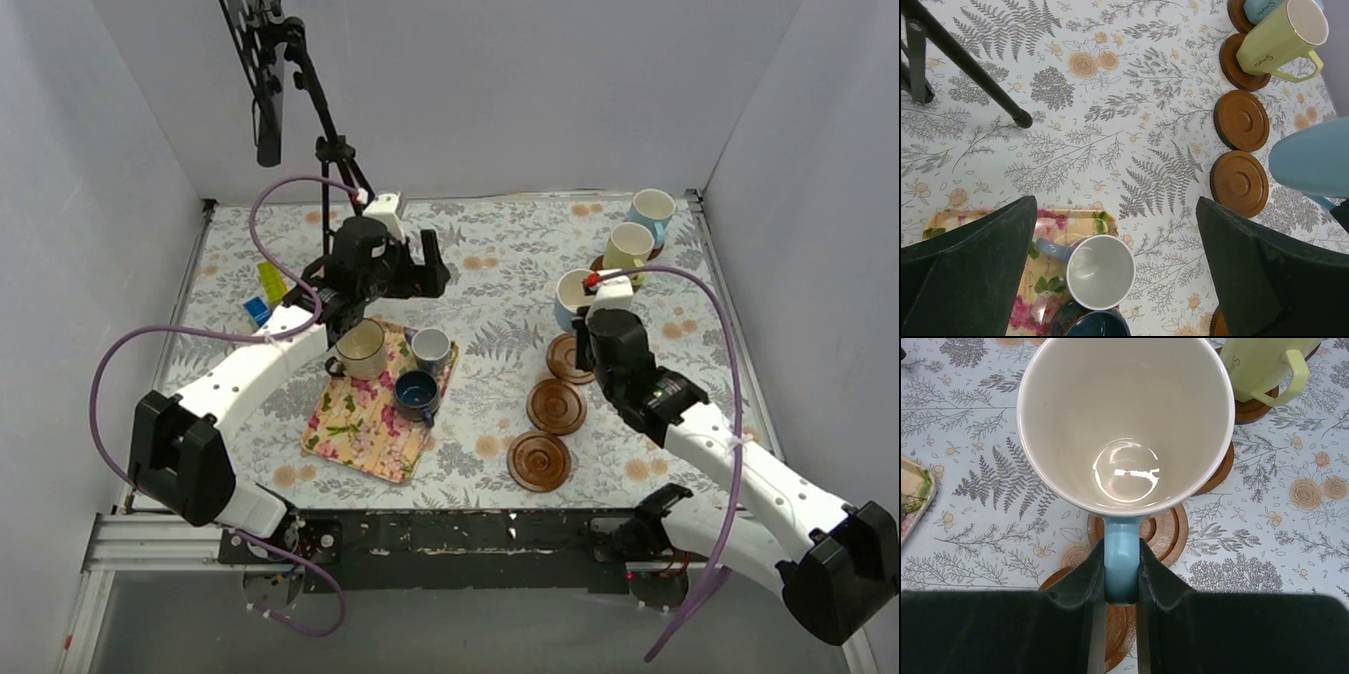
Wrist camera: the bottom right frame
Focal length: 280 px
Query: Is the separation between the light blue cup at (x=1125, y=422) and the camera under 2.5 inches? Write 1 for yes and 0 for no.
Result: 0
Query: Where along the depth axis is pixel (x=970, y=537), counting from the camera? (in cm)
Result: 30 centimetres
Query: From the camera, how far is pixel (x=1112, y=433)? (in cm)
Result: 16 centimetres
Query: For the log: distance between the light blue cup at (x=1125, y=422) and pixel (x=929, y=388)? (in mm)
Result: 319 millimetres
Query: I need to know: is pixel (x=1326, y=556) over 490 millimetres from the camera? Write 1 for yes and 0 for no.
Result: 0
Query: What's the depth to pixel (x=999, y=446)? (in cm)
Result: 32 centimetres
